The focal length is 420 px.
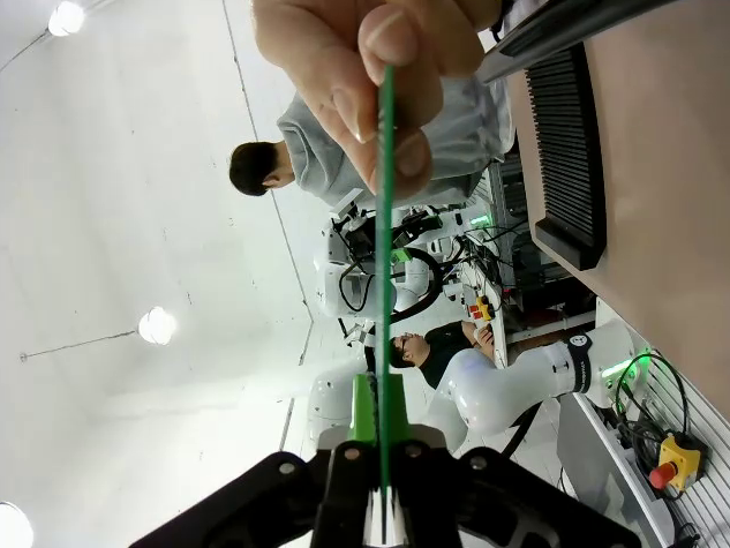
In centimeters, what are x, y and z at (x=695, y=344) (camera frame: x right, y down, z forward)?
(36.7, 7.6, 35.2)

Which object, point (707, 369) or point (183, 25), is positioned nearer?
point (707, 369)

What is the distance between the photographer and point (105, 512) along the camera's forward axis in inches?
105.68

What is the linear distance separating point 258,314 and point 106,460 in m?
2.66

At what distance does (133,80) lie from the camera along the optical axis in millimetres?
3963

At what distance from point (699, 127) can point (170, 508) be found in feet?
12.36

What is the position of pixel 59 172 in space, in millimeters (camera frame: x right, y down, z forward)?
(-3823, -1289, 4104)

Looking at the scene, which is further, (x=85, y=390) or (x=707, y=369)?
(x=85, y=390)

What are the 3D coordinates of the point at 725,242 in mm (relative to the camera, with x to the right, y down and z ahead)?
(338, -31, 282)

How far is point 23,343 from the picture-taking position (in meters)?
3.36

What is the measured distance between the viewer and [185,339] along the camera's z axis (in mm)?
5238

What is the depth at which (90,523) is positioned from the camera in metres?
2.55

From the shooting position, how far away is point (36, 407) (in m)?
3.31

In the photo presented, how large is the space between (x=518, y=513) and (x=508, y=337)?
2095 millimetres

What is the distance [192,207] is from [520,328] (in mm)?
3967

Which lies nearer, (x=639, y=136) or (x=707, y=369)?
(x=707, y=369)

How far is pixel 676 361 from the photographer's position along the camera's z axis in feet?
1.29

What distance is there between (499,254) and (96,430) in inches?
176.83

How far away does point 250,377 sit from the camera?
4.42 meters

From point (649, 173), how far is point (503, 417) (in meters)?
0.51

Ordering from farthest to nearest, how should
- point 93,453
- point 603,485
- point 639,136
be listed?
point 93,453, point 603,485, point 639,136

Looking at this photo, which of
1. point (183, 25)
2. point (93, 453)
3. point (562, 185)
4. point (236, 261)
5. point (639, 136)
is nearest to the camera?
point (639, 136)

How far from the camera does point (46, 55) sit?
355.4cm
